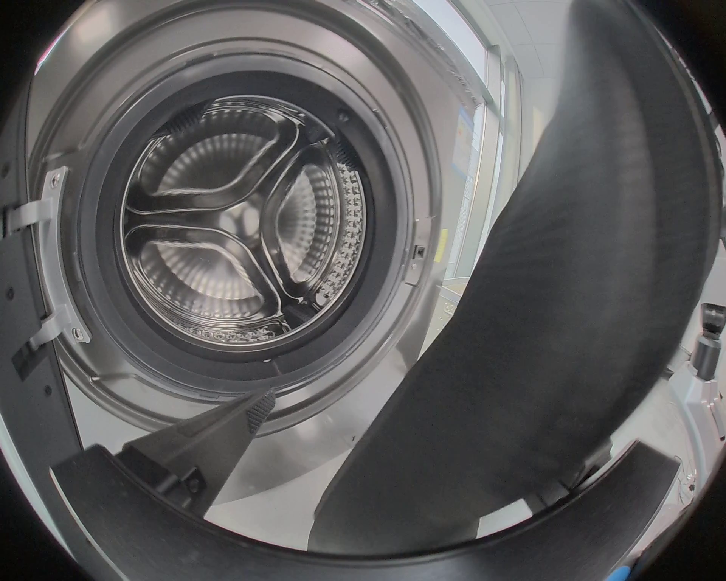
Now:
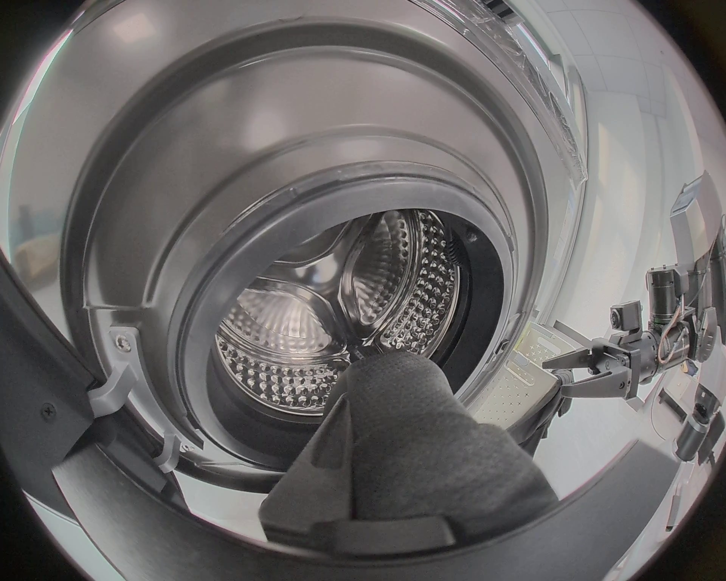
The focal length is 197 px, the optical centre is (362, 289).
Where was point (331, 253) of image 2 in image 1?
[248, 202]
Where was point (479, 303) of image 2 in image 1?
[379, 200]
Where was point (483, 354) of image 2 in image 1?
[395, 252]
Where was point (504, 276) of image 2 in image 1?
[385, 154]
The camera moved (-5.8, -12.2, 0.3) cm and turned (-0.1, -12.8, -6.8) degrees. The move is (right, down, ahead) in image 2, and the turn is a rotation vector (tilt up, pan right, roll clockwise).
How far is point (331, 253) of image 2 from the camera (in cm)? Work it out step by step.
In image 1: (248, 202)
Lens distortion: too large to triangulate
Depth ≈ 38.7 cm
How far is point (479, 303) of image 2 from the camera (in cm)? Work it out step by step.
In image 1: (379, 200)
Lens distortion: too large to triangulate
Depth ≈ 21.8 cm
